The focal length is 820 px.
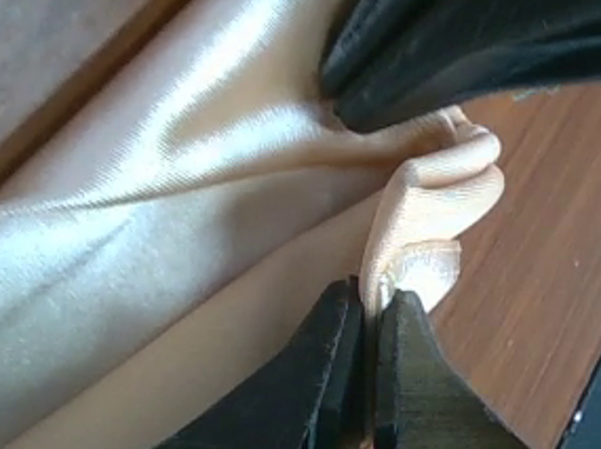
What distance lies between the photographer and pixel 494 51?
12.2 centimetres

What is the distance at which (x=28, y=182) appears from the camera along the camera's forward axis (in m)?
0.127

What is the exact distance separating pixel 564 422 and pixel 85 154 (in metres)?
0.268

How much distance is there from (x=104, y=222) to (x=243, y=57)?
36 millimetres

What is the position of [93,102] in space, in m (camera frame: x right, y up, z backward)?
(-0.032, 0.019, -0.133)

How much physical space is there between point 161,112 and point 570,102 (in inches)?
6.66

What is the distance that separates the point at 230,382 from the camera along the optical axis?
0.494ft

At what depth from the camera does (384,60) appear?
14.3 cm

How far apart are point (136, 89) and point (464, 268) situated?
0.131 m

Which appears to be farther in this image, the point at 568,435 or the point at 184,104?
the point at 568,435

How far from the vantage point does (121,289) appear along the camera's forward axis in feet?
0.471

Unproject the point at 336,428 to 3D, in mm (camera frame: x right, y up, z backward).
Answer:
(4, -21, -87)

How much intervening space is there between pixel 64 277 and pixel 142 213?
15mm

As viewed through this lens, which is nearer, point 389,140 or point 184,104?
point 184,104

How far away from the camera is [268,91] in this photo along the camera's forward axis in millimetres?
151

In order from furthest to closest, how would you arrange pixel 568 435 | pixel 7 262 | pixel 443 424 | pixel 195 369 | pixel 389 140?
pixel 568 435, pixel 389 140, pixel 195 369, pixel 7 262, pixel 443 424

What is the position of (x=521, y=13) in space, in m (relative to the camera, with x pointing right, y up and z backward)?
(0.031, 0.030, -0.111)

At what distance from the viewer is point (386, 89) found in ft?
0.470

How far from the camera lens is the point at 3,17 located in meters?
0.119

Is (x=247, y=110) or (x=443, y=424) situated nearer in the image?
(x=443, y=424)

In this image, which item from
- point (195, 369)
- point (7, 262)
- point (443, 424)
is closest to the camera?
point (443, 424)

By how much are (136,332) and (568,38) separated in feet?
0.291

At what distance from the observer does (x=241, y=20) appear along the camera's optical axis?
0.462 feet
